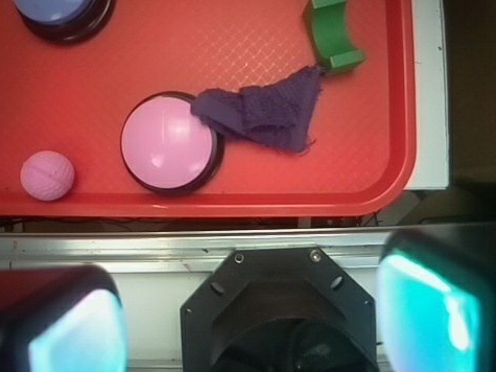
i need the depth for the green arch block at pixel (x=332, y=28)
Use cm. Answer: 28
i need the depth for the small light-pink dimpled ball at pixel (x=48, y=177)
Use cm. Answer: 26
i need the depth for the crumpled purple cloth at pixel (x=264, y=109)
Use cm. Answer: 27
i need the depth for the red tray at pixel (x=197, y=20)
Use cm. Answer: 29
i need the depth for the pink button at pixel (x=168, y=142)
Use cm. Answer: 25
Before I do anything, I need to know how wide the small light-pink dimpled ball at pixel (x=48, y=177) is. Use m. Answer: 0.04
